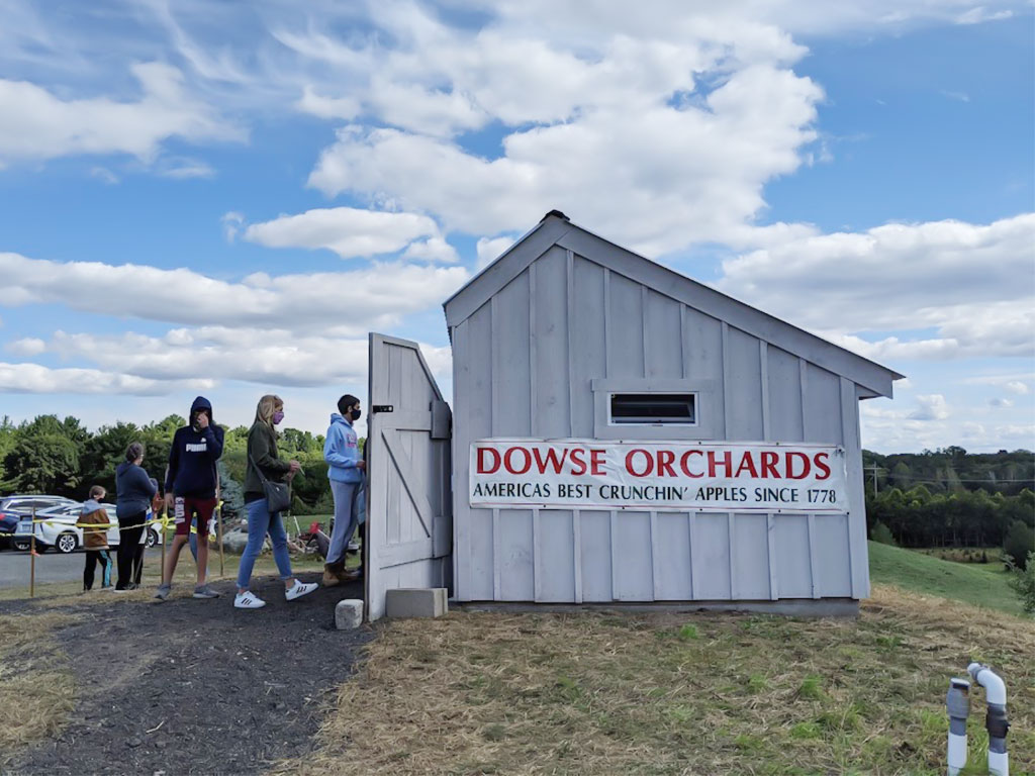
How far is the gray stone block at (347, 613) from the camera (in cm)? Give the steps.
Endpoints: (349, 598), (349, 630)
Physical span ≈ 26.8 cm
Span in pixels = 630 - 598 = 32 px
Focal length ≈ 810 px
Depth = focal length * physical span / span in pixels = 810 * 26.8 / 32 = 678.4 cm
